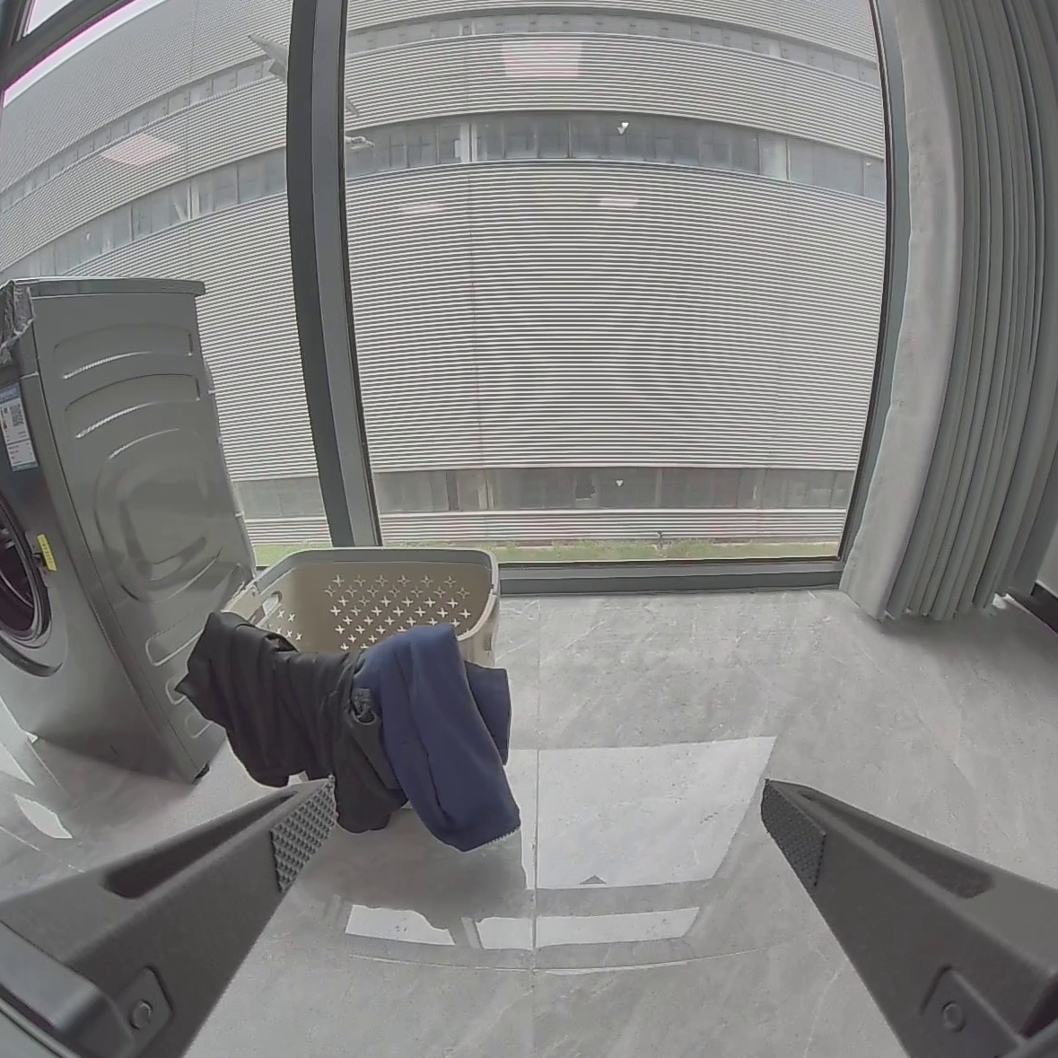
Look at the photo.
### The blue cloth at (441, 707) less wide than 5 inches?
No

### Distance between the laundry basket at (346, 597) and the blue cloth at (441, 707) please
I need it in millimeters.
366 millimeters

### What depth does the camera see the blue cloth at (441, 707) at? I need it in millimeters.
507 millimeters

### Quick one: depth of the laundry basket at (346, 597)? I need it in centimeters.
78.1 centimeters

